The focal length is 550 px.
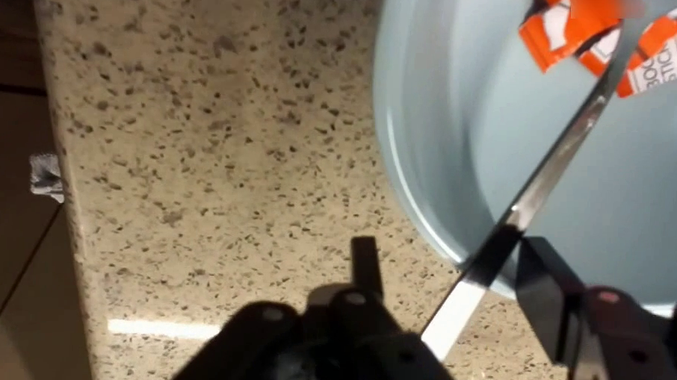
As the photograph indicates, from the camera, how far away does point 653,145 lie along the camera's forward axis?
0.196 meters

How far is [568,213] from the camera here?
19.4 centimetres

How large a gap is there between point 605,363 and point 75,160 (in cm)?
20.3

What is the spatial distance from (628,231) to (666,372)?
10.8cm

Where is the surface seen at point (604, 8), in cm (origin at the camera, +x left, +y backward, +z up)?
(-8.6, -17.9, 5.9)

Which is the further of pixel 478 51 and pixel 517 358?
pixel 517 358

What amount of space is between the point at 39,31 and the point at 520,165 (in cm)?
17.5

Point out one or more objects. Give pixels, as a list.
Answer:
- silvery spoon (557, 163)

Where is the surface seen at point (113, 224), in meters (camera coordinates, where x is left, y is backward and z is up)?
(0.097, -0.240, -0.015)

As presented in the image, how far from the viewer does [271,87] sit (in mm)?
208

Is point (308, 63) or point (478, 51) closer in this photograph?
point (478, 51)

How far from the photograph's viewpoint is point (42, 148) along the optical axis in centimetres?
88.9

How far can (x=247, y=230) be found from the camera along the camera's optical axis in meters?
0.247

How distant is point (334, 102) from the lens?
0.213 m

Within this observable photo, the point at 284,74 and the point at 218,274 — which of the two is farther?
the point at 218,274

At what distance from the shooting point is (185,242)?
0.816 ft

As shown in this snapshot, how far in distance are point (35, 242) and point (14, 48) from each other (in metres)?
0.511

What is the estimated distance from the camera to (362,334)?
10.9 cm
